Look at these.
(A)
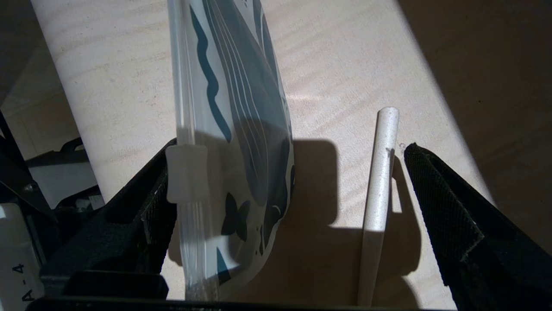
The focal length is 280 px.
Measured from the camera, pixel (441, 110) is 156 mm away.
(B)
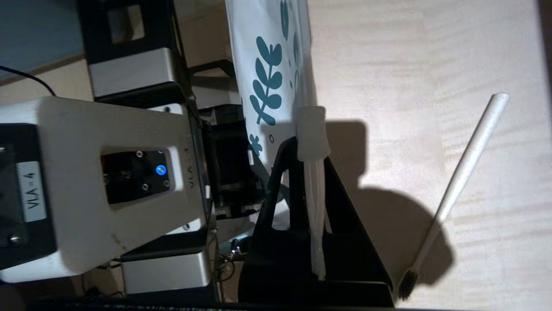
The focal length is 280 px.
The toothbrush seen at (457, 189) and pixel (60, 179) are 313 mm apart.
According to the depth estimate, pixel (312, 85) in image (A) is 158 mm from the camera.
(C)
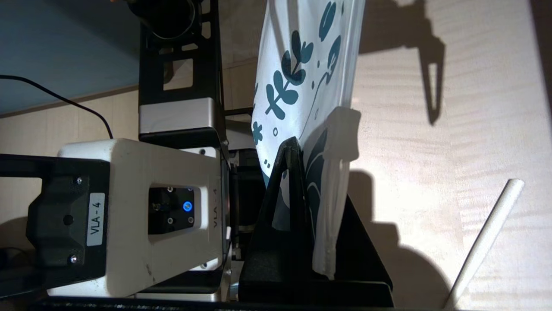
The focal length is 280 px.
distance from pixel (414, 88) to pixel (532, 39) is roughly 107 mm
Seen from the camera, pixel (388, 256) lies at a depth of 253 mm.
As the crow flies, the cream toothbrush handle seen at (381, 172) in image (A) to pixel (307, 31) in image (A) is 92 mm.
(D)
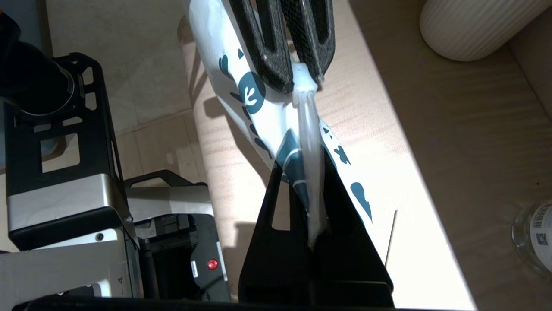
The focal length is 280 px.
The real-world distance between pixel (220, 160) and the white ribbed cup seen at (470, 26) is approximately 275 mm.
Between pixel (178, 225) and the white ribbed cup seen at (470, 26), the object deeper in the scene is pixel (178, 225).
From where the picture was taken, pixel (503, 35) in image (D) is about 263 mm away.
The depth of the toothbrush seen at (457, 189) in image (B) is 223 mm.
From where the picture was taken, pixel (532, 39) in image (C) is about 250 mm away.
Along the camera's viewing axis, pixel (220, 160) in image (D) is 288 mm out.
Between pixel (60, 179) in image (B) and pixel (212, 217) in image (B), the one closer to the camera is pixel (60, 179) in image (B).
